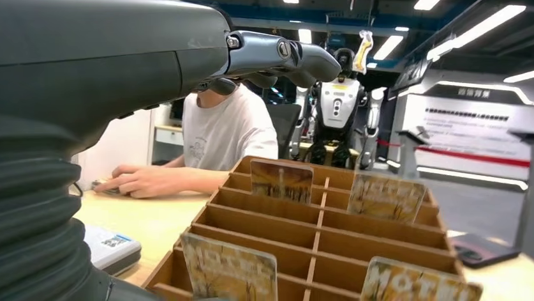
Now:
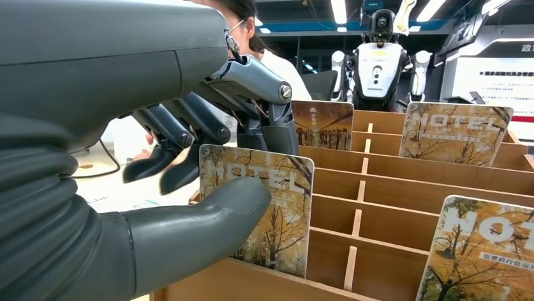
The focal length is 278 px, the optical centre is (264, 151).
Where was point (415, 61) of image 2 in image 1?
[370, 98]
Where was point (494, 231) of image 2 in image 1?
[400, 284]
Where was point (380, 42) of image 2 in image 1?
[341, 77]
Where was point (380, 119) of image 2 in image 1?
[334, 176]
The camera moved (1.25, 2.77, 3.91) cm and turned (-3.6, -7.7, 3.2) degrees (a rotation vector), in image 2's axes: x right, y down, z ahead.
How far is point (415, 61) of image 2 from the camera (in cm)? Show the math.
In image 1: (370, 98)
Lens distortion: small
With the camera's turn undone = (370, 98) rotated by (3.6, 7.7, -3.2) degrees = (413, 68)
Parallax in y = 68 - 61 = 7 px, too small to triangulate
Estimated depth ≈ 164.0 cm
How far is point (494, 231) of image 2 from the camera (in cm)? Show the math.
In image 1: (400, 284)
Lens distortion: small
With the camera's turn undone = (400, 284) rotated by (3.6, 7.7, -3.2) degrees = (453, 264)
Parallax in x = 453 - 494 = -41 px
Pixels from centre = 453 - 264 = 189 px
Depth = (focal length · move right - pixels from centre · move ahead) / parallax = (278 · 1.25 - 189 · 3.91) / (-41) = (347.5 - 738.99) / (-41) = -391.49 / (-41) = 9.5 cm
